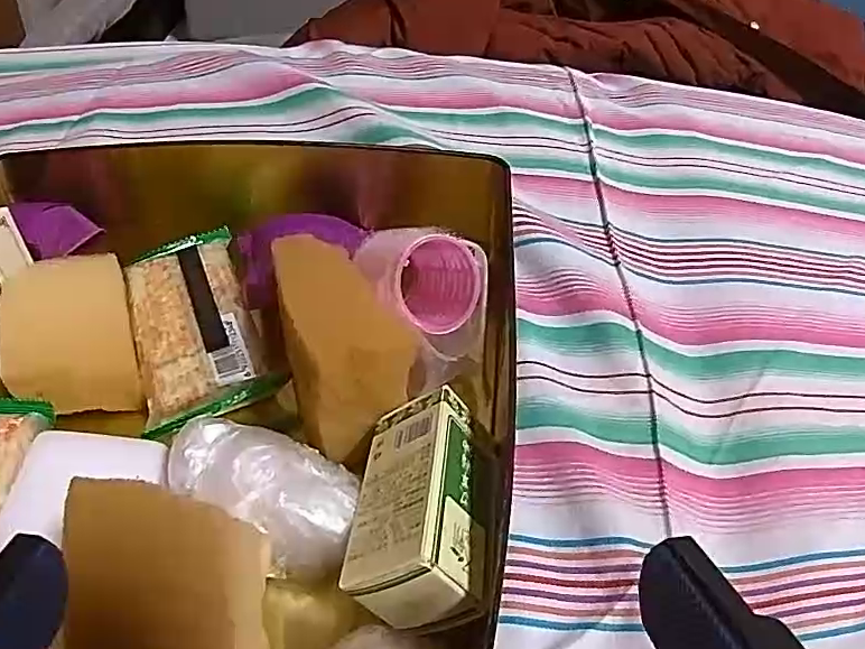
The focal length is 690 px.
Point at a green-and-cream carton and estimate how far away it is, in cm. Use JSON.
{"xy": [421, 506], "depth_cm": 18.1}
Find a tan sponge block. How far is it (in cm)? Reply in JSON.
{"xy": [171, 640], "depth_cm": 14.2}
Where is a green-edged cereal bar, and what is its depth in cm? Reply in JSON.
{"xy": [200, 326], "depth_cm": 27.1}
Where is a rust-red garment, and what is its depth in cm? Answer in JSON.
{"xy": [634, 12], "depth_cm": 54.7}
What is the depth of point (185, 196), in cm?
33.1
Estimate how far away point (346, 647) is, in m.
0.18
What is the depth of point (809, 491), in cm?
22.2
